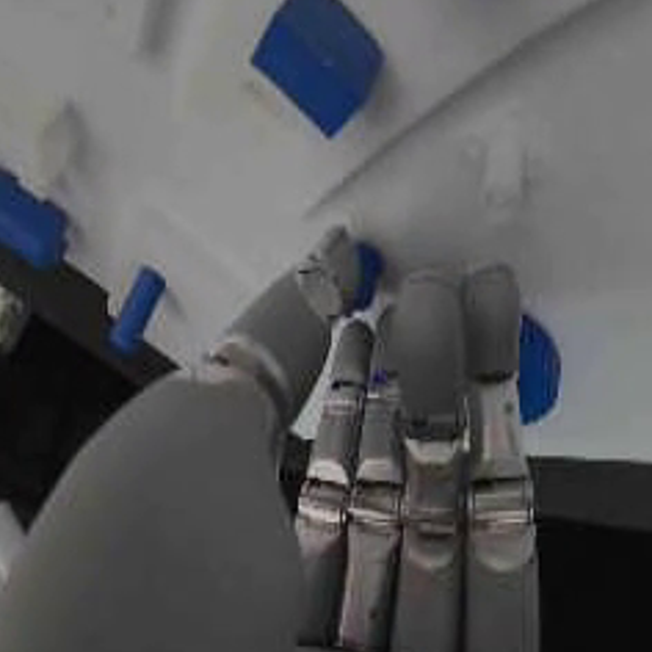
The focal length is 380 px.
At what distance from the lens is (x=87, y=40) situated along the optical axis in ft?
0.322

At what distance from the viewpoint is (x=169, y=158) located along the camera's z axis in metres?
0.135

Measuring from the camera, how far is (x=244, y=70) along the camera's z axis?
0.310ft

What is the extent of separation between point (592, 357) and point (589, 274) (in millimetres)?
36

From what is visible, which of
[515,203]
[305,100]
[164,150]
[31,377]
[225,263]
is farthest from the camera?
[31,377]

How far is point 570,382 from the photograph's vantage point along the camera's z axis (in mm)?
137

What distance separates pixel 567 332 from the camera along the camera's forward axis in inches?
4.74

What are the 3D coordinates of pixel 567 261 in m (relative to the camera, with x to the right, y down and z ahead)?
(0.071, -0.018, 0.101)

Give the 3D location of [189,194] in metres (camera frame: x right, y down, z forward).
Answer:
(-0.055, -0.046, 0.148)

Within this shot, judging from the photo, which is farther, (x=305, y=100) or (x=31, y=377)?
(x=31, y=377)

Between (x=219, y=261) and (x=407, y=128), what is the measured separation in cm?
11.0

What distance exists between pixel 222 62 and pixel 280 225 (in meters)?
0.058

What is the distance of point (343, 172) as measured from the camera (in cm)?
10.8

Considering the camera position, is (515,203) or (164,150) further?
(164,150)

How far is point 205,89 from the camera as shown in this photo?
0.103 m

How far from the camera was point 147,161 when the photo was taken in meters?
0.140

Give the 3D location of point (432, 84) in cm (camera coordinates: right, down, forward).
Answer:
(2.4, -4.2, 7.6)

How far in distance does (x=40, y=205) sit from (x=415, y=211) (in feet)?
0.681

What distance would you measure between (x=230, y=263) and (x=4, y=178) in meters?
0.150

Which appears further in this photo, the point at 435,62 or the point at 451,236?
the point at 451,236

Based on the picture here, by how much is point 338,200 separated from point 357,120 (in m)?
0.033

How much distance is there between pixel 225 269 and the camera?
180 millimetres

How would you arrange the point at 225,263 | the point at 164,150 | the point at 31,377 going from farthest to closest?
the point at 31,377, the point at 225,263, the point at 164,150
